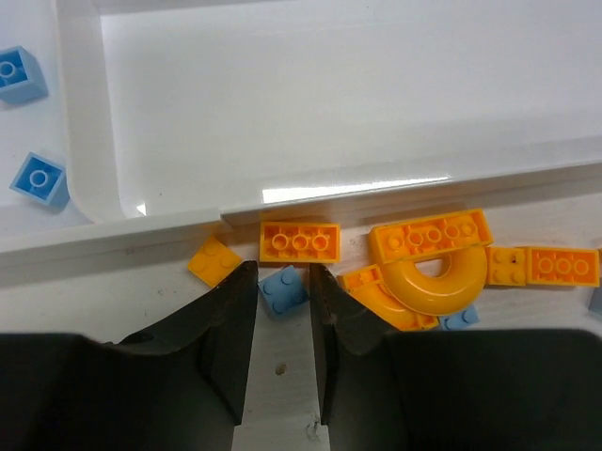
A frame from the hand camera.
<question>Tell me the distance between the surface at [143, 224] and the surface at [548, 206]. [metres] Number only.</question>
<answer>0.171</answer>
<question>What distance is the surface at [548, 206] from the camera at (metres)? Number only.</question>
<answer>0.167</answer>
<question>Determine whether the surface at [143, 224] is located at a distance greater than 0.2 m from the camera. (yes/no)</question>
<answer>No</answer>
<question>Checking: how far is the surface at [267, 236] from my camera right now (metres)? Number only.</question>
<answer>0.148</answer>
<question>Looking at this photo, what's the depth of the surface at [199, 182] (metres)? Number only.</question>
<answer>0.152</answer>
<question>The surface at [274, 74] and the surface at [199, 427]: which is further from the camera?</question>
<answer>surface at [274, 74]</answer>
